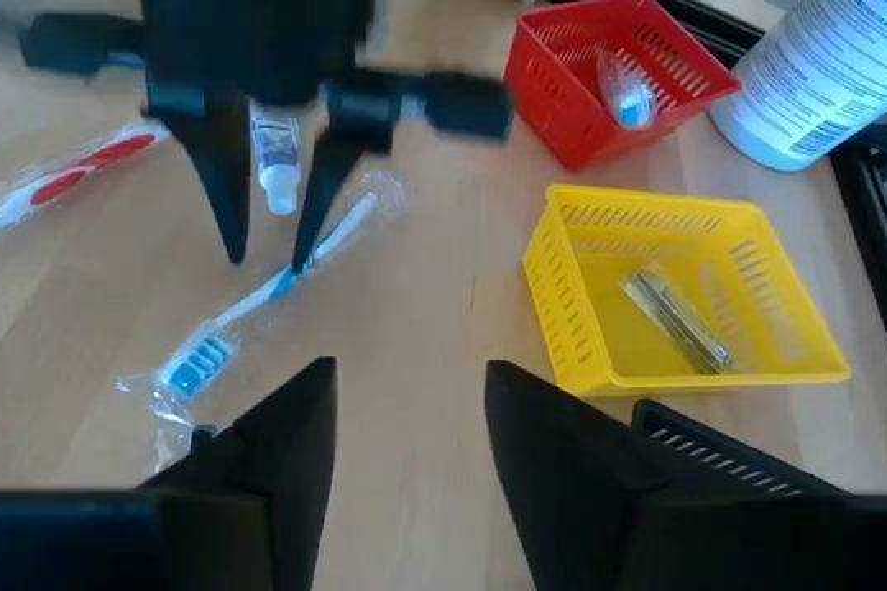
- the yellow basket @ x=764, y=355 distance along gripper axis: 0.185 meters
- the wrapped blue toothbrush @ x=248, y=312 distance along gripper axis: 0.151 meters
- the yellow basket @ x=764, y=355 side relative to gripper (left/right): right
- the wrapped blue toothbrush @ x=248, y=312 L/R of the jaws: left
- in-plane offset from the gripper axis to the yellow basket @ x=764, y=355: right by 0.225 meters, then down by 0.088 meters
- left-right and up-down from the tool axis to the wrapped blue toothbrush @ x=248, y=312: left by 0.070 meters, then down by 0.047 meters
